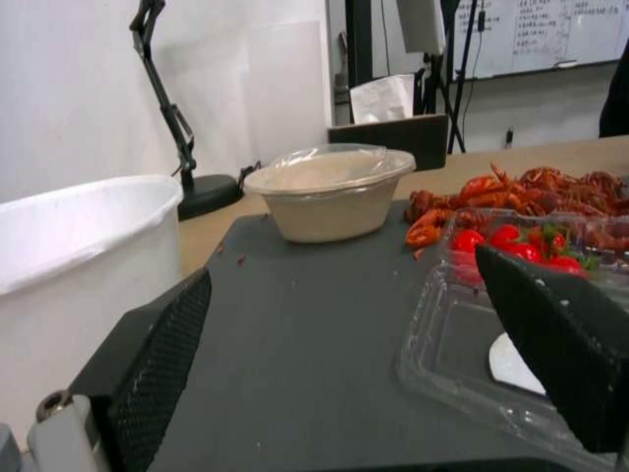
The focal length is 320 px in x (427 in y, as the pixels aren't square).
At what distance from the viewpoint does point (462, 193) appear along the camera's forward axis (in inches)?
13.94

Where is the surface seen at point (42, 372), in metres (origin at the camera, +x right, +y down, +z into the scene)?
(-0.156, 0.058, 0.181)

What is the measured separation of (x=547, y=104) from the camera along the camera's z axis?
2478 mm

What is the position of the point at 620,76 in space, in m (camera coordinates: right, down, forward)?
(1.488, -0.588, 1.521)

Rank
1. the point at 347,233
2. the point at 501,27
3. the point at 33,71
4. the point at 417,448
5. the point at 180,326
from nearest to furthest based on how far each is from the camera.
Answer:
the point at 180,326
the point at 417,448
the point at 347,233
the point at 33,71
the point at 501,27

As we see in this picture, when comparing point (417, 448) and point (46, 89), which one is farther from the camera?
point (46, 89)

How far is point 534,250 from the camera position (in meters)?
0.258

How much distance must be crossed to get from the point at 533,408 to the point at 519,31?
2693 mm

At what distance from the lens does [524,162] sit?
22.58 inches

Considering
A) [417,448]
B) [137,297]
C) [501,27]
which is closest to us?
[417,448]

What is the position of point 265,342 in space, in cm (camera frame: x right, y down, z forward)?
(-3.7, 6.1, 24.9)

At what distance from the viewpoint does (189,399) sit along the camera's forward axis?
0.691 feet

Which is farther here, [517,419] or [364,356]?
[364,356]

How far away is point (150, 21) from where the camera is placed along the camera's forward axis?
21.27 inches

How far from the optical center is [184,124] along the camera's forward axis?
0.586m

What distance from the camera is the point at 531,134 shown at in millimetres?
2555

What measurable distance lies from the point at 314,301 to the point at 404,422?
12.6 cm

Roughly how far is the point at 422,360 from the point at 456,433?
0.042 metres

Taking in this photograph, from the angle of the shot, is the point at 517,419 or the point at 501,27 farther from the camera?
the point at 501,27

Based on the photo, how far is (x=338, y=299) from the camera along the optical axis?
0.286m

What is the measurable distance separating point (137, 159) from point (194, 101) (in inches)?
7.07

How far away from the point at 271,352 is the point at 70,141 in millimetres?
772
